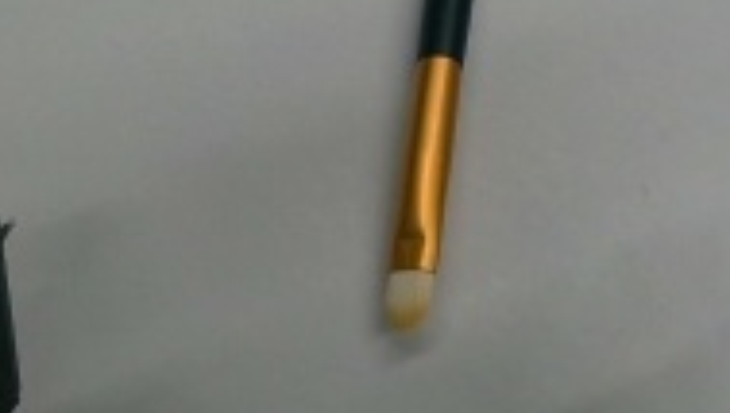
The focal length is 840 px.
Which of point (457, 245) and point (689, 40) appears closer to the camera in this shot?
point (457, 245)

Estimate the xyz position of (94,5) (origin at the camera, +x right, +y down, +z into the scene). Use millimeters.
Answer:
(-44, -32, 133)

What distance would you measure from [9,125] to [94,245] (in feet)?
0.08

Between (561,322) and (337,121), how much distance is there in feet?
0.15

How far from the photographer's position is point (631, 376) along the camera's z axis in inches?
4.73

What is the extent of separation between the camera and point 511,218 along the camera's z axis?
0.419ft

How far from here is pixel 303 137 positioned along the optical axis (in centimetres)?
12.9

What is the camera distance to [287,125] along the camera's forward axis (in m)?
0.13

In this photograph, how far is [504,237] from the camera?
0.415 ft

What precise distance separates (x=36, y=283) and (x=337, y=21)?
0.06m

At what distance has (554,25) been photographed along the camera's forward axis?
14.4 cm

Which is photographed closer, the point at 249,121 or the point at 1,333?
the point at 1,333

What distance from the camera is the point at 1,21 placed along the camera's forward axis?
13.0cm

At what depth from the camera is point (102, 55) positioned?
0.426 feet

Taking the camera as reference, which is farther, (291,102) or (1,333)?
(291,102)

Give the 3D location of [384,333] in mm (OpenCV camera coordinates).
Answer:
(3, 18, 118)

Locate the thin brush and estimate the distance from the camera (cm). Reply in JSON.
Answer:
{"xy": [430, 156], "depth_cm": 12.5}
